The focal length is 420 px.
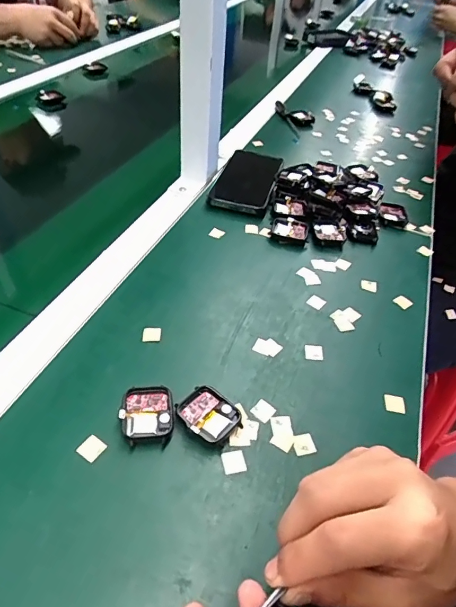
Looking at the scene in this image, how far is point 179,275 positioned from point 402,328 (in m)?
0.230

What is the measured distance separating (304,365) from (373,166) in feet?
1.398

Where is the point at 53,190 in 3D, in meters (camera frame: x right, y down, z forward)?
(-0.611, -0.394, 1.476)

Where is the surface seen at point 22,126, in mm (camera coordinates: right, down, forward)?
(-631, -544, 1294)

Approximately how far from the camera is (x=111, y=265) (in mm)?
479

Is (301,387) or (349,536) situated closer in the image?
(349,536)

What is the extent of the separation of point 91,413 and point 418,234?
450mm

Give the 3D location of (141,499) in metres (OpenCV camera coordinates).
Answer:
(-0.057, 0.130, 0.279)

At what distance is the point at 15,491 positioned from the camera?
0.907 feet

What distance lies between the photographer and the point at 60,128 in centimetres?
131.7

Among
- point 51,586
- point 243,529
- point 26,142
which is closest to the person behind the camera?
point 51,586

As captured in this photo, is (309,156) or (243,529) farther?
(309,156)

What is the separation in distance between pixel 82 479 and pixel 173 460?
2.45 inches

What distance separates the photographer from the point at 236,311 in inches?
16.21

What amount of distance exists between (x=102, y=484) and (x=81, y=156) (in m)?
1.333

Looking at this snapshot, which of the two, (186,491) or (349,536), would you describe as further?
(186,491)

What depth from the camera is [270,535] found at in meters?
0.272

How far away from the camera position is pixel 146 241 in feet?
1.665

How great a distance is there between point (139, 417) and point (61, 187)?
1.368m

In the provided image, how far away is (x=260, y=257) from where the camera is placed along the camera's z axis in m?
0.481

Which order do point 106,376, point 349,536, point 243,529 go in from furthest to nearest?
point 106,376, point 243,529, point 349,536

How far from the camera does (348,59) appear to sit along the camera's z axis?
49.86 inches

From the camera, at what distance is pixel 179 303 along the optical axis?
407mm
